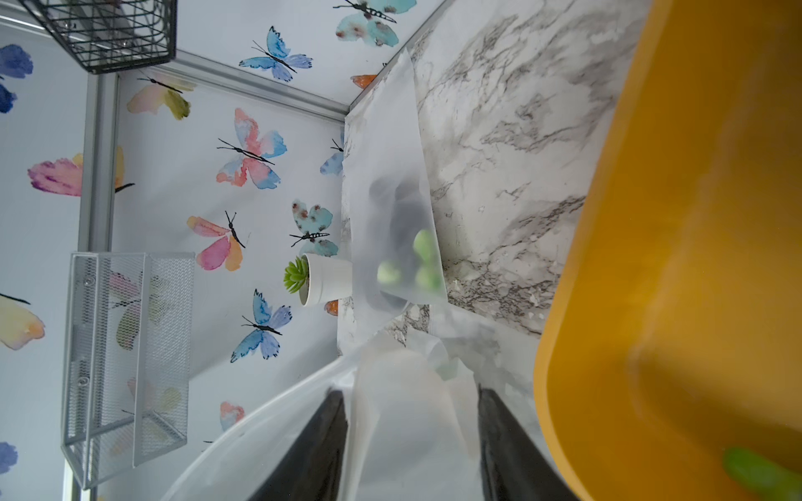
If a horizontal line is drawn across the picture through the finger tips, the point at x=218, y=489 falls below it.
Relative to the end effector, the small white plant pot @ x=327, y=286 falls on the left.
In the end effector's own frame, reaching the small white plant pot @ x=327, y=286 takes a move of 138 mm to the left, 189 mm down and 353 mm forward.
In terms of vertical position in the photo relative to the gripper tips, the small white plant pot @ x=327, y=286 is further up.
